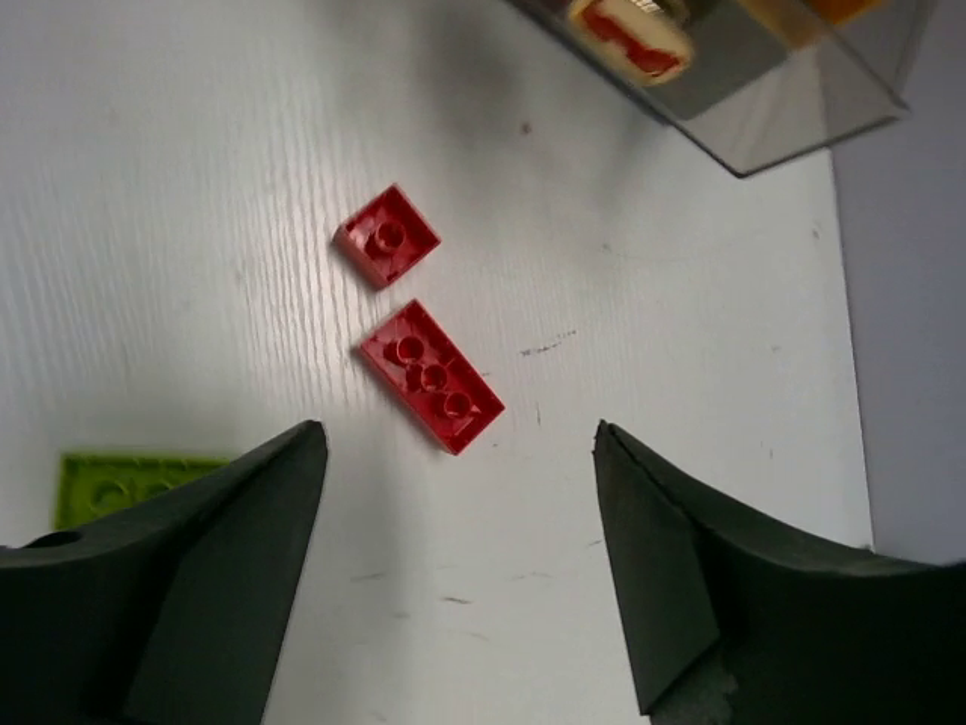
i wonder if the small red lego at (411, 354) is wider than 0.015m
Return a boolean. true
How much distance separates the camera from the small red lego at (411, 354)? Answer in a sentence. From where the picture was taken, the small red lego at (411, 354) is about 0.260m away.
Actual length of the small red lego at (411, 354), please. Answer in a sentence. The length of the small red lego at (411, 354) is about 0.064m.
